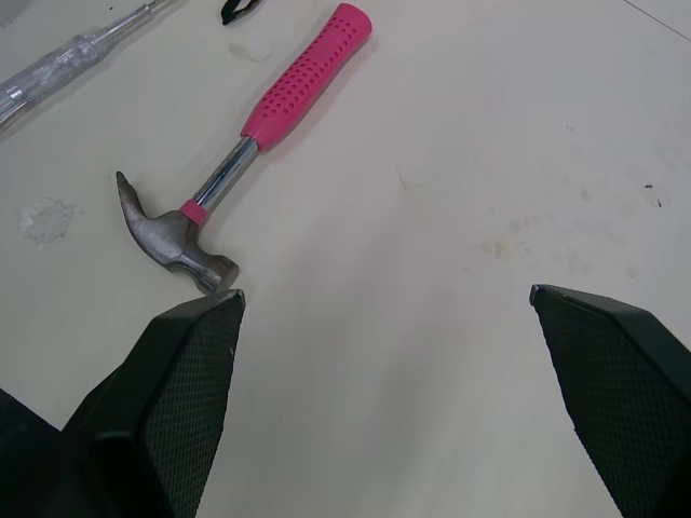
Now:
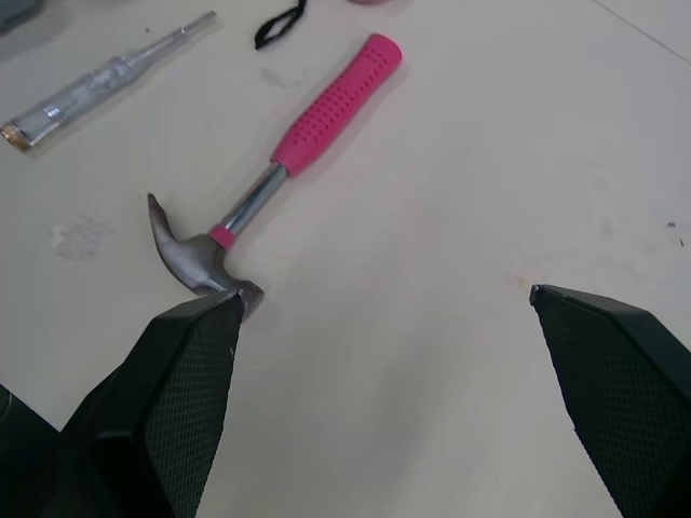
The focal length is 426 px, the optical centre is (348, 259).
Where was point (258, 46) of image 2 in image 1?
[226, 21]
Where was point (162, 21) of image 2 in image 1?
out of view
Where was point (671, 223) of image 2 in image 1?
[648, 185]
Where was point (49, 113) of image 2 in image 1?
[11, 95]
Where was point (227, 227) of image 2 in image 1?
[199, 203]
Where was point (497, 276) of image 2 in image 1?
[474, 243]
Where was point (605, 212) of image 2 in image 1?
[582, 175]
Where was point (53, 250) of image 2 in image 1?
[22, 233]
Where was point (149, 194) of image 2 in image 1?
[117, 172]
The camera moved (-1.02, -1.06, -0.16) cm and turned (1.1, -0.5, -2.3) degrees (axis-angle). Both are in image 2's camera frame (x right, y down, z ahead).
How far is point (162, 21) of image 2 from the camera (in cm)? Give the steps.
In image 1: out of view, so can't triangulate
Estimated depth ≈ 24.4 cm
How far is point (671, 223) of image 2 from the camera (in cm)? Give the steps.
In image 1: (648, 185)
Lens distortion: small
With the camera's turn undone = (648, 185) rotated by (-1.1, 0.5, 2.3) degrees = (655, 205)
Parallax in y = 205 − 223 = -18 px
Pixels from centre = 205 − 259 = -54 px
Depth = (focal length × move down − pixels from centre × move ahead) ÷ parallax = (426 × (-1.06) − (-54) × (-0.16)) ÷ (-18) = (-451.56 − 8.64) ÷ (-18) = -460.2 ÷ (-18) = 25.6 cm
